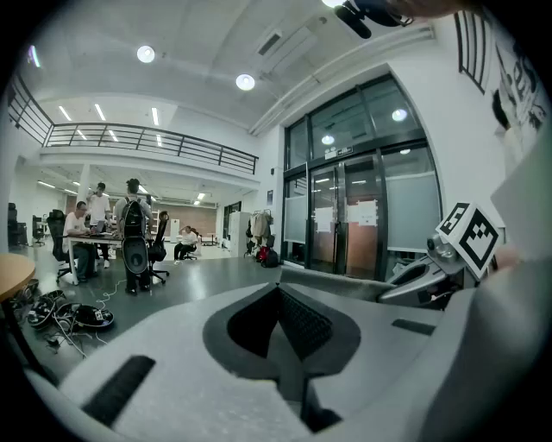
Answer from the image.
Prompt: For this image, is the camera closer to the surface at (382, 269) or not, when compared with the surface at (187, 231)? Write 1 for yes and 0 for no.
Response: 1

Prompt: From this vantage point, how far off is the surface at (268, 269)? Roughly is fine. Use a full sentence.
Response: In camera coordinates, the surface at (268, 269) has a depth of 308 centimeters.

Prompt: From where this photo was taken, how far away is the surface at (278, 199)? Roughly is fine. Use a full sentence.
Response: Looking through the camera, the surface at (278, 199) is about 377 centimeters away.

Prompt: For this image, determine the depth of the surface at (369, 190). Roughly is fine. Use a full sentence.
Response: From where the picture was taken, the surface at (369, 190) is about 205 centimeters away.

